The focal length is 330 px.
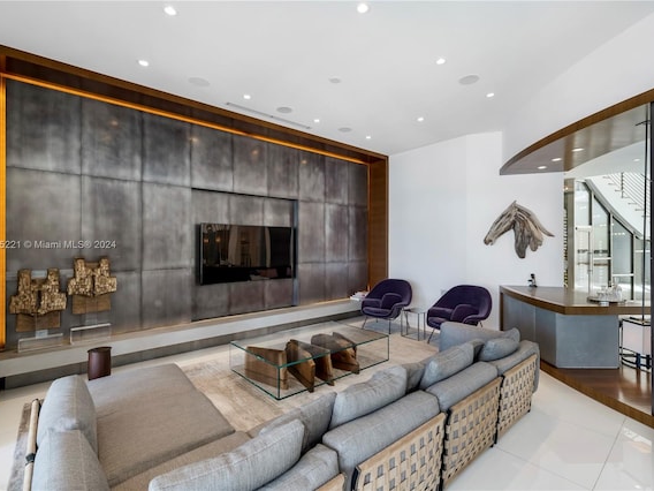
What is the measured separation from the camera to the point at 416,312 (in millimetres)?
6087

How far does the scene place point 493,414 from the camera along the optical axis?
241 cm

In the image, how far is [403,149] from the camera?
668 cm

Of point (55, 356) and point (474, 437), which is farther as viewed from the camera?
point (55, 356)

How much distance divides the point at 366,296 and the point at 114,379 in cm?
466

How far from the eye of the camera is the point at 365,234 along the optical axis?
24.6 ft

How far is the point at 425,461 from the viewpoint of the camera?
1801 millimetres

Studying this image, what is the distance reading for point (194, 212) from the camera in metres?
5.05

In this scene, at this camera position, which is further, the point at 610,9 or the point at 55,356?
the point at 55,356

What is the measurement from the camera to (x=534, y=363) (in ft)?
9.64

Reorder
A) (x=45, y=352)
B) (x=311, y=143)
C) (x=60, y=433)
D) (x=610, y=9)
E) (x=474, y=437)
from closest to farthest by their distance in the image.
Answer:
(x=60, y=433), (x=474, y=437), (x=610, y=9), (x=45, y=352), (x=311, y=143)

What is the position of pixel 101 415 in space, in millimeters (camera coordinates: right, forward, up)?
(-1459, 2220, -1103)

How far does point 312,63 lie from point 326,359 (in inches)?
124

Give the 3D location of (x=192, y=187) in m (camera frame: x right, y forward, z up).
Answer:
(-1.98, 5.01, 0.86)

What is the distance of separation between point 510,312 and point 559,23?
145 inches

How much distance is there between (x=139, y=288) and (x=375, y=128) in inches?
169

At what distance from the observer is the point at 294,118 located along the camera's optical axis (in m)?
5.15

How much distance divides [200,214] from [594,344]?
17.8 ft

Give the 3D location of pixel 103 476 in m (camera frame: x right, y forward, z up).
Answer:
(-0.92, 1.41, -0.95)

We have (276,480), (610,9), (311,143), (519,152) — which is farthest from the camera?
(311,143)

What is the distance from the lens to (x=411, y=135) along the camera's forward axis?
230 inches

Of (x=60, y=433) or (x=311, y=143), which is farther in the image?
(x=311, y=143)

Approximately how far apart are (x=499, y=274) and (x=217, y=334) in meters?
4.63
